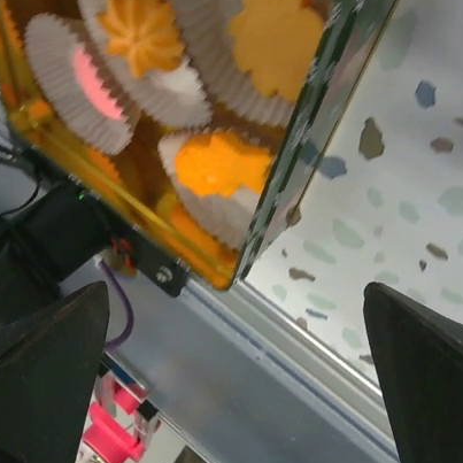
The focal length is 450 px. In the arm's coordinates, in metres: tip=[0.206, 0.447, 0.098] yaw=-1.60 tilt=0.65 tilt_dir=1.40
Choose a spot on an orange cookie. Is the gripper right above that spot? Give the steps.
Orange cookie: pixel (275, 32)
Spot straight below the gripper: (356, 165)
Offset right in the image ≈ -0.032 m
Offset up in the image ≈ 0.057 m
Image right, in the arm's axes = (cos(yaw), sin(yaw)) = (cos(-1.60), sin(-1.60)) = (-0.029, -1.000)
Image up, in the arm's axes = (-sin(yaw), cos(yaw)) = (1.000, -0.029)
Move = offset right · image right + offset up · image up = -0.032 · (-0.029, -1.000) + 0.057 · (1.000, -0.029) = (0.058, 0.030) m
Target = tip + move = (0.206, 0.447) + (0.058, 0.030) = (0.264, 0.477) m
Length of the move = √(0.058² + 0.030²) = 0.065 m
Lined up (within 0.02 m)? 0.065 ≥ 0.02, so no
